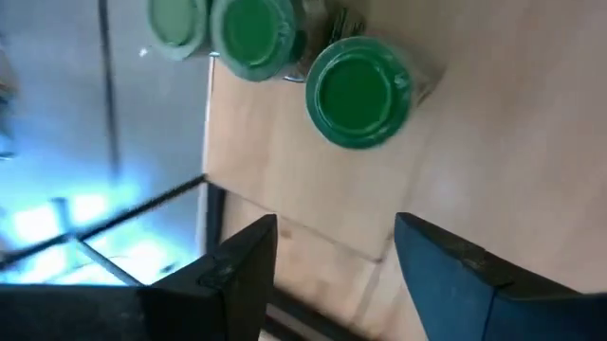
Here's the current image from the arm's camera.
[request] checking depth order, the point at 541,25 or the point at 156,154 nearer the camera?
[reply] The point at 541,25.
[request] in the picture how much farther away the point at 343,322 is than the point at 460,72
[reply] Around 5.4 inches.
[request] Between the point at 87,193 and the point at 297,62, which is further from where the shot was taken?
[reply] The point at 87,193.
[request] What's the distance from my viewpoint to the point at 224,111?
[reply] Around 11.3 inches.
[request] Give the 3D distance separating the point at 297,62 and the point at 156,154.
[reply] Around 67.2 inches.
